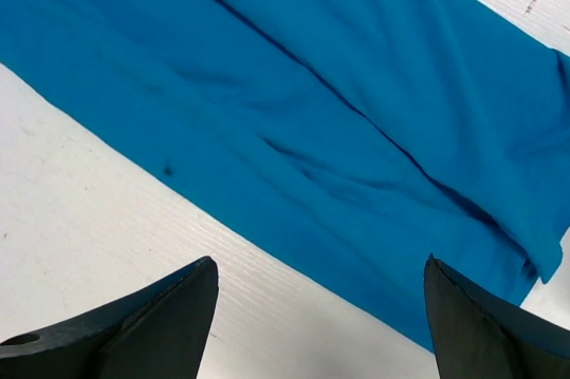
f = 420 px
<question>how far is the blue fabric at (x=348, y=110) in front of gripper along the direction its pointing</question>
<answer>Approx. 6.2 in.</answer>
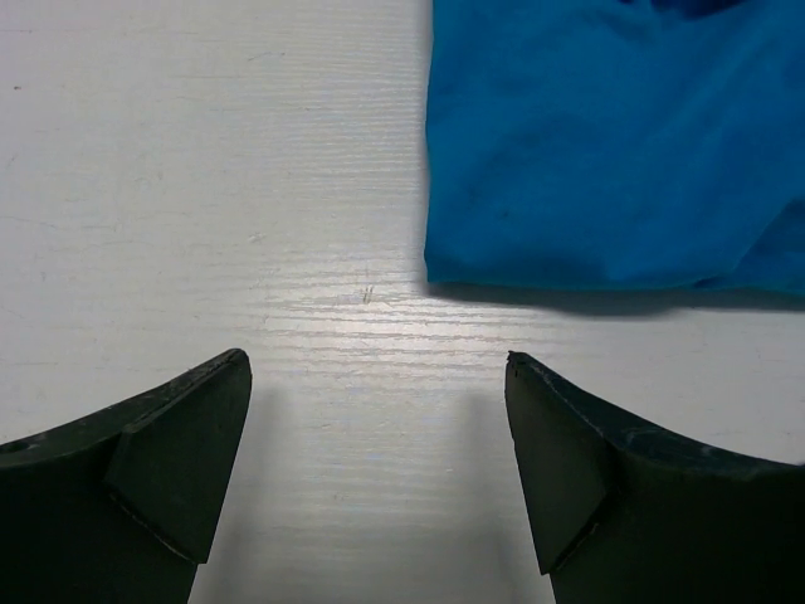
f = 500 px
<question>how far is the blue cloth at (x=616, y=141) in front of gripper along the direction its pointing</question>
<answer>Approx. 3.1 in.</answer>
